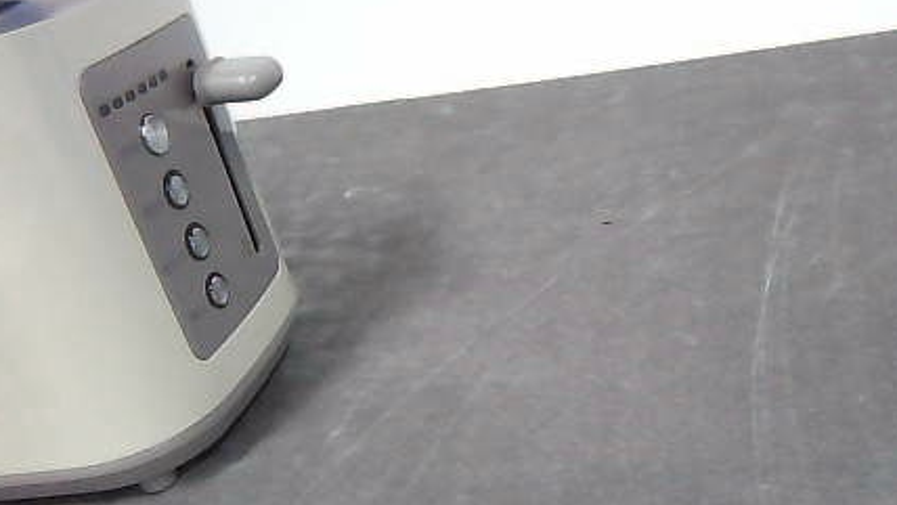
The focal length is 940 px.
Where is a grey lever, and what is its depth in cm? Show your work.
Pixel: (237, 78)
Endpoints: (193, 81), (281, 81)
Span in the image = 281 - 193 = 88 px
Physical span ≈ 3.2 cm
Distance = focal length * physical span / span in the image = 940 * 3.2 / 88 = 34.2 cm
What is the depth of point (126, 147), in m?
0.319
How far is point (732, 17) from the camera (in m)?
0.707
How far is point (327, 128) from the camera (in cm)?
73.5
